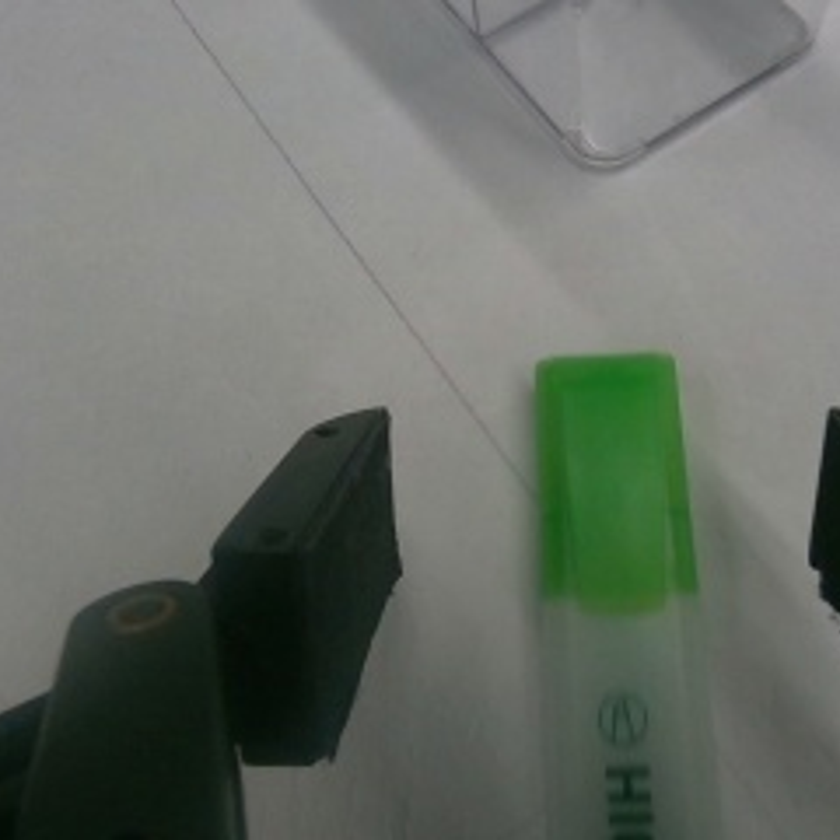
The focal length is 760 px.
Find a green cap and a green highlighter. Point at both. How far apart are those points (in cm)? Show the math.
Green cap: at (614, 481), depth ≈ 11.8 cm
Green highlighter: at (628, 743), depth ≈ 10.5 cm
Difference in the image plane ≈ 3.5 cm
Depth difference = 11.8 - 10.5 = 1.3 cm
Total distance = sqrt(difference in the image plane^2 + depth difference^2) = sqrt(3.5^2 + 1.3^2) = 3.7 cm
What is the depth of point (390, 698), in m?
0.123
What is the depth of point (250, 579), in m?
0.068
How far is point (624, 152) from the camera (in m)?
0.152
